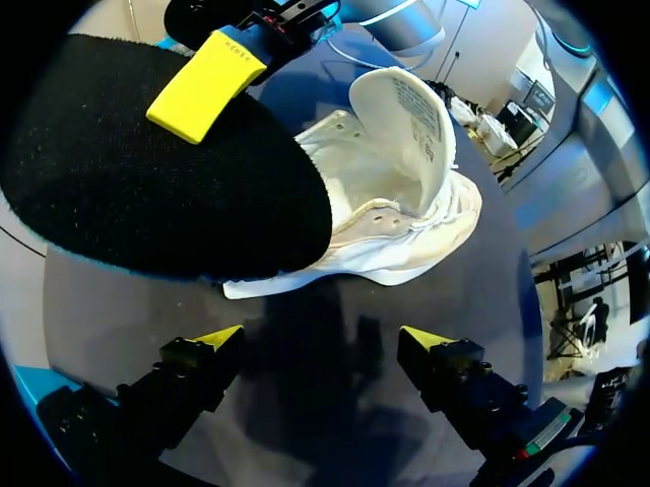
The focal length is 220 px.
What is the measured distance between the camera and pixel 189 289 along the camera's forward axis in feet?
0.605

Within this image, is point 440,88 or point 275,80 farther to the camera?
point 440,88

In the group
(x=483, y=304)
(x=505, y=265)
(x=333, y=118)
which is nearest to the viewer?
(x=333, y=118)

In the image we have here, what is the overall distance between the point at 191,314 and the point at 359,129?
0.216 meters

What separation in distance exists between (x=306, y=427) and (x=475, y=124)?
101.84 inches

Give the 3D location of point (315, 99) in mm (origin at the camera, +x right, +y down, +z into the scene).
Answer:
(-13, -247, 296)

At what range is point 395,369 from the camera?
17.6cm

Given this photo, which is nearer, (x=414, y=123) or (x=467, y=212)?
(x=414, y=123)

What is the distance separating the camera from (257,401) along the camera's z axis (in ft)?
0.511

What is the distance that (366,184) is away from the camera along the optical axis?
0.182 metres

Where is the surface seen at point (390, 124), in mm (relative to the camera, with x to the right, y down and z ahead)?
(39, -73, 107)

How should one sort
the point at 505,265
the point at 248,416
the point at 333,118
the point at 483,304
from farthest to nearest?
the point at 505,265, the point at 483,304, the point at 248,416, the point at 333,118

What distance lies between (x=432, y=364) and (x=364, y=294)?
0.129m

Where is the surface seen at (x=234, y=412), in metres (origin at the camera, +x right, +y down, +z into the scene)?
(-0.086, 0.158, 0.148)

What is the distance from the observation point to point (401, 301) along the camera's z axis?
0.199 metres

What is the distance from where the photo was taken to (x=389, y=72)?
0.070 meters

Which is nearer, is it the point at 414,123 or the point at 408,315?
the point at 414,123

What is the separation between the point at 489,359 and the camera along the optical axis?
180 mm

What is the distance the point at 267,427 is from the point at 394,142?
26.1 cm

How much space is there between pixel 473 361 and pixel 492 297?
8.62 inches

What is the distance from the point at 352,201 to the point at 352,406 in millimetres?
196

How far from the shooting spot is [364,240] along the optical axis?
117mm

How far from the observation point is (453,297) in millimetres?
204
